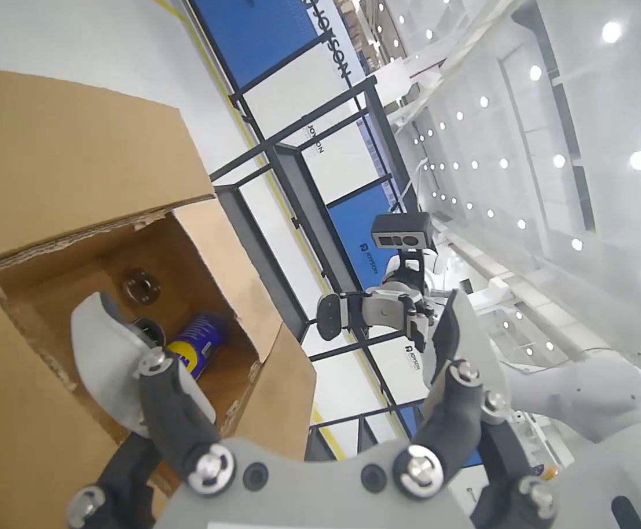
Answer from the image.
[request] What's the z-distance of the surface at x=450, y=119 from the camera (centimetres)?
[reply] About 567.9 centimetres.
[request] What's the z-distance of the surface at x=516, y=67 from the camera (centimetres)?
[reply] About 424.6 centimetres.
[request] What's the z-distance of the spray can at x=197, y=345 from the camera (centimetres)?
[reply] About 39.5 centimetres.
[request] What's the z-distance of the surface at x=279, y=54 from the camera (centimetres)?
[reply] About 269.6 centimetres.
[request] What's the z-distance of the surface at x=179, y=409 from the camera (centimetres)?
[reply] About 6.5 centimetres.
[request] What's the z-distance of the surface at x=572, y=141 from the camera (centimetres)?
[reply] About 393.5 centimetres.
